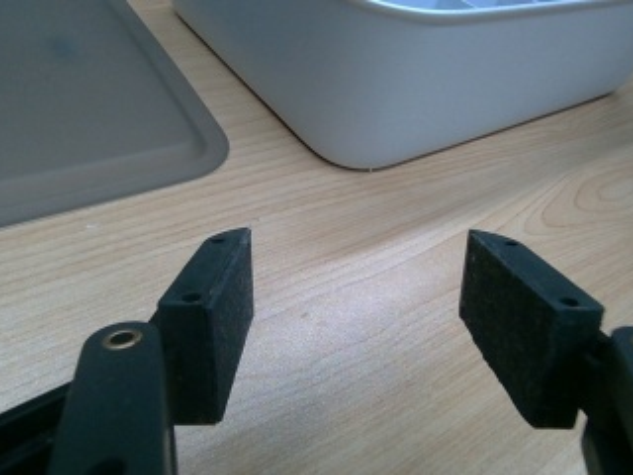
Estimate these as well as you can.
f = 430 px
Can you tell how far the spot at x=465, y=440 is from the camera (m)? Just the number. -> 0.128
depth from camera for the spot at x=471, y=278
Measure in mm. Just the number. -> 96
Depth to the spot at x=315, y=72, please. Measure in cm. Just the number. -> 18.4
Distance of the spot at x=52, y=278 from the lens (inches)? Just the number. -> 5.6
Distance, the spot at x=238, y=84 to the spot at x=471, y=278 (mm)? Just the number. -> 199
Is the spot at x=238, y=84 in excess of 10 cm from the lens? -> yes
